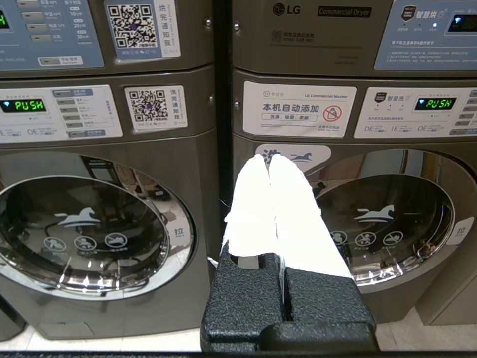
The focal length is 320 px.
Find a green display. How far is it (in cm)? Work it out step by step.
Position in the image: (18, 106)
Edge pixels: (0, 106), (44, 105)
Size in the image = √((44 - 0)² + (106 - 105)²) = 44 px
Physical size ≈ 7.0 cm
Depth = focal length × physical size / size in the image = 320 × 7.0 / 44 = 50.9 cm
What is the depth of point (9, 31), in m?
0.463
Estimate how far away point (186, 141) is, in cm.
64.6
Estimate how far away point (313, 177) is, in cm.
69.2
